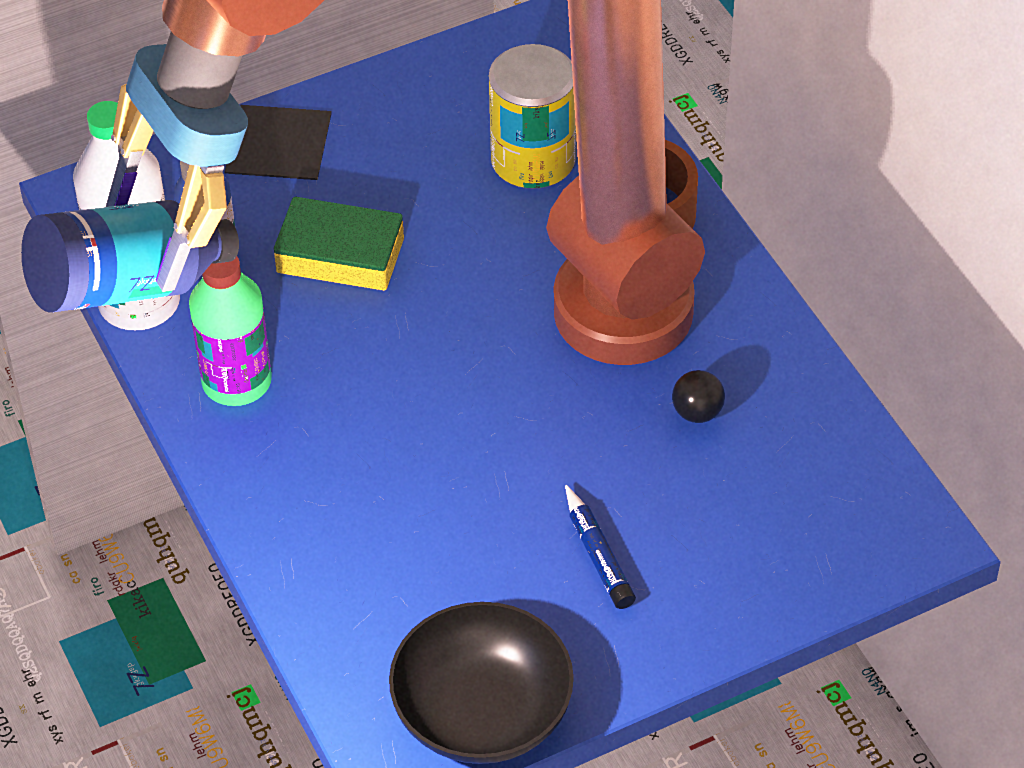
camera to the can seen at (532,116) distance pls
2.37 m
Which sits in front relative to the camera, the bottle seen at (111,255) or point (639,295)?
the bottle seen at (111,255)
I'd like to know the distance between the bottle seen at (111,255) and the marker seen at (600,552).
0.50 m
What is the depth value of the marker seen at (600,552)?
2.18 m
How much distance lies between the sponge seen at (339,243) and the can seen at (532,116), point to point?
0.19 m
How far does point (561,313) lie from the point of view of this shot?
2.31 m
